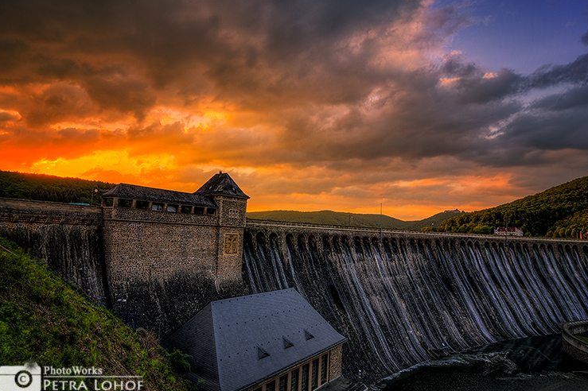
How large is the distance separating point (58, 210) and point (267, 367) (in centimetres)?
1954

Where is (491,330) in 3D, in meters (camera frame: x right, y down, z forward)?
(33.85, 23.19, 56.24)

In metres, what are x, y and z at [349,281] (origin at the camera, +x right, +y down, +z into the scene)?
(7.98, 12.40, 47.26)

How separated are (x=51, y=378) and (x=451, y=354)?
164 feet

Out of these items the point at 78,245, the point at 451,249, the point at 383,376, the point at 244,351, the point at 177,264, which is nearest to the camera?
the point at 244,351

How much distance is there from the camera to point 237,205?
3607 cm

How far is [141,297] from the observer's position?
27397 millimetres

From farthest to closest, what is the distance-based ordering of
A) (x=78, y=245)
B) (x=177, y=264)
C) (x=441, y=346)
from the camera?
(x=441, y=346), (x=177, y=264), (x=78, y=245)

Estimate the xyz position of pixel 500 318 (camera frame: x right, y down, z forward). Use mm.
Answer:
(37630, 22423, 59620)

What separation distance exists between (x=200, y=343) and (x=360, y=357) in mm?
24798

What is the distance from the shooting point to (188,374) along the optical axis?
1968cm

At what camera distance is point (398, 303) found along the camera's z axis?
163 feet

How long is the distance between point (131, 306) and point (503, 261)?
249ft

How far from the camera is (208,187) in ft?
119

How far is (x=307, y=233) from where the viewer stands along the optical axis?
46.7 metres

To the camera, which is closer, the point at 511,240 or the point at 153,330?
the point at 153,330

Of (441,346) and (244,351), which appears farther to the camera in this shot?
(441,346)

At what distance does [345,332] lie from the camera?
4076cm

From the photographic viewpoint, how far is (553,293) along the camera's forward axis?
71511 millimetres

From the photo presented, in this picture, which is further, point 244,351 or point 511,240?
point 511,240

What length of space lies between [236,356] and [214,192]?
18048mm

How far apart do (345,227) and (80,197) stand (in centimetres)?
5888

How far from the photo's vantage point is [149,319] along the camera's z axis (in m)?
26.8
